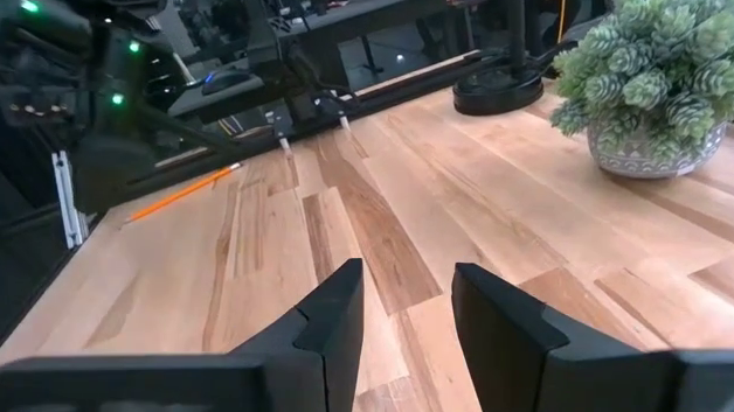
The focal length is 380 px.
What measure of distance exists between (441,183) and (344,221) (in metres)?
0.109

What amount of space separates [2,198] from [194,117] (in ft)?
1.316

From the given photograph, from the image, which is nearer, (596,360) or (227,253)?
(596,360)

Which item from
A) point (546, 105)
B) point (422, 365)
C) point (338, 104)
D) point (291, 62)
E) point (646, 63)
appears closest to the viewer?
point (422, 365)

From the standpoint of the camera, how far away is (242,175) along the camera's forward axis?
23.12 inches

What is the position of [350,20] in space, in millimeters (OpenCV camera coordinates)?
(-40, -442, 909)

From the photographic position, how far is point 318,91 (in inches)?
25.92

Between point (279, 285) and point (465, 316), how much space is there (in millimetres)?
263

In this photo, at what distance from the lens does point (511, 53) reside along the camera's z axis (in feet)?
1.757

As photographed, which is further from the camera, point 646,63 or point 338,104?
point 338,104

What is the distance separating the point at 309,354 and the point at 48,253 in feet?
2.119

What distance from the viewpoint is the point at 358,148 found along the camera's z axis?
549 millimetres

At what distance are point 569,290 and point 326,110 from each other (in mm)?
512

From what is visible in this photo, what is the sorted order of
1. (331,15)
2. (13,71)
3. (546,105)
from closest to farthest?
(13,71)
(546,105)
(331,15)

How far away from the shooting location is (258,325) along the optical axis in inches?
11.66

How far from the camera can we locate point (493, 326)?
75 mm

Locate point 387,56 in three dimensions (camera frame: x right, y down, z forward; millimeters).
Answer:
(188, -1363, 3478)

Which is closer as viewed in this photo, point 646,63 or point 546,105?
point 646,63

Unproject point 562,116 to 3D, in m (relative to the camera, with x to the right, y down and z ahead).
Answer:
(0.163, -0.075, 0.313)

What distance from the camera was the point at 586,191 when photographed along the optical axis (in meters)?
0.319

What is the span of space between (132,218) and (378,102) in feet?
1.414

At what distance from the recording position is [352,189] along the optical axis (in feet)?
1.467

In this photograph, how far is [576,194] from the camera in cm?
32.1
